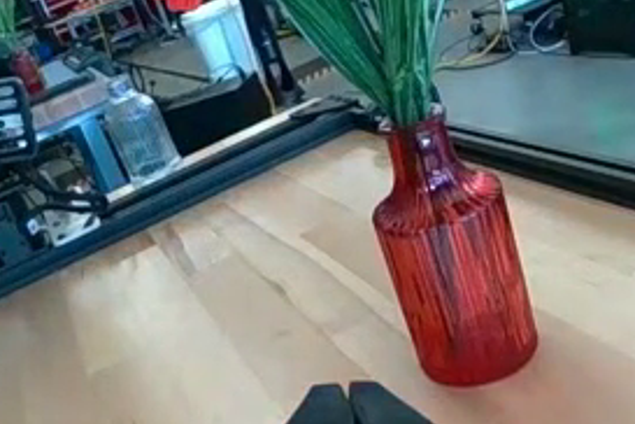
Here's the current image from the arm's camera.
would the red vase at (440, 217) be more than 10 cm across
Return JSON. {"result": false}
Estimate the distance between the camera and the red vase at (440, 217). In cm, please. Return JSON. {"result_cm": 33.5}
